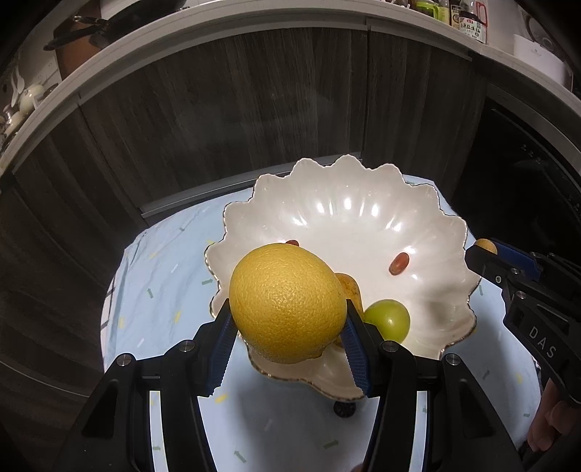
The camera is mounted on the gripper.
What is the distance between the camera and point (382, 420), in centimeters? About 4.2 cm.
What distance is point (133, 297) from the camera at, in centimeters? About 25.5 cm.
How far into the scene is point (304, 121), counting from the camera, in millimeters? About 413 mm.
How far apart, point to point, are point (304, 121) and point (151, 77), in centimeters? About 32.4 cm.
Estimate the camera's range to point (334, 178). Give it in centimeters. About 29.1 cm.
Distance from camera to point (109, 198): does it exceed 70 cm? No.
